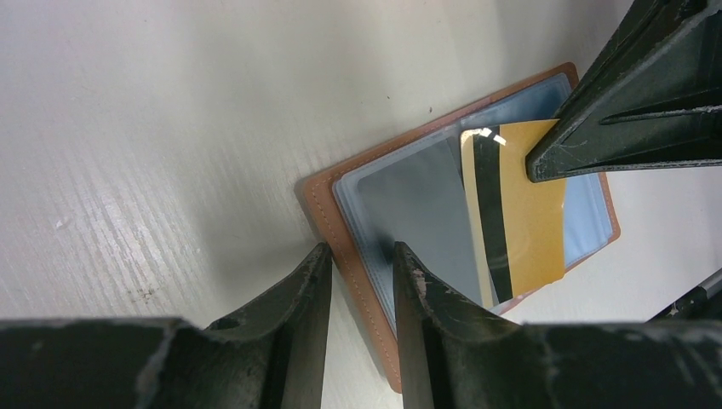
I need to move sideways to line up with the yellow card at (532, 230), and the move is 8.2 cm to the right.
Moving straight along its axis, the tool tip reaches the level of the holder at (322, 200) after 1.4 cm.
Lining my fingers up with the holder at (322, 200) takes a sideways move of 1.6 cm to the left.
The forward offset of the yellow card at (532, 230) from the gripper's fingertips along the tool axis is 2.2 cm.
